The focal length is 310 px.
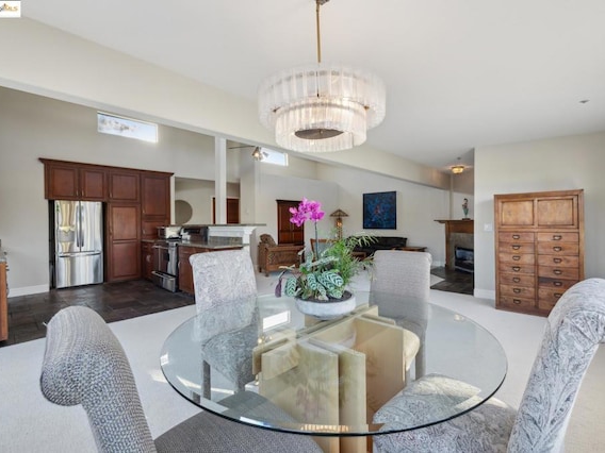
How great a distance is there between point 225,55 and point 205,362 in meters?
2.07

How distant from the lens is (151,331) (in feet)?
11.0

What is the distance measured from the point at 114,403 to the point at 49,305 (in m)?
5.04

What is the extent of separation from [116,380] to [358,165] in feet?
14.4

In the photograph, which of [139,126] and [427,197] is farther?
[427,197]

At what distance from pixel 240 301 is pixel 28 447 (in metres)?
1.33

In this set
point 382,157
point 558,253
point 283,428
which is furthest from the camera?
point 382,157

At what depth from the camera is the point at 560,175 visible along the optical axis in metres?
4.25

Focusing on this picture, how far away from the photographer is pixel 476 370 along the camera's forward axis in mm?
1358

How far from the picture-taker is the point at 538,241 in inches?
154

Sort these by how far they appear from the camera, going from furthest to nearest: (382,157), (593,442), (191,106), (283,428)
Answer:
(382,157)
(191,106)
(593,442)
(283,428)

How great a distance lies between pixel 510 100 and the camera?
3018mm

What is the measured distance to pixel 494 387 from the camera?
118 centimetres

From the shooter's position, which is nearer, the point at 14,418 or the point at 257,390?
the point at 257,390

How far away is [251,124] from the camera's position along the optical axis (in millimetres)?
3185

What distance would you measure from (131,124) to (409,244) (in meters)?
7.43

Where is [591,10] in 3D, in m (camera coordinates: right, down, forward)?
(1.64, -1.23, 1.73)

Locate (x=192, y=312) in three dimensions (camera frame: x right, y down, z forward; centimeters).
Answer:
(-141, 110, 405)

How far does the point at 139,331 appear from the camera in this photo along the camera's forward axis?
3.38 metres

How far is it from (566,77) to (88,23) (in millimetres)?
3526

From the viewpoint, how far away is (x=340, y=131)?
1988 mm

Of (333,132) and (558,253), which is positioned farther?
(558,253)

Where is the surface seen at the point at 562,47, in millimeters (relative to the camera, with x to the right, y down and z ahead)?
(1786, -1229, 2100)
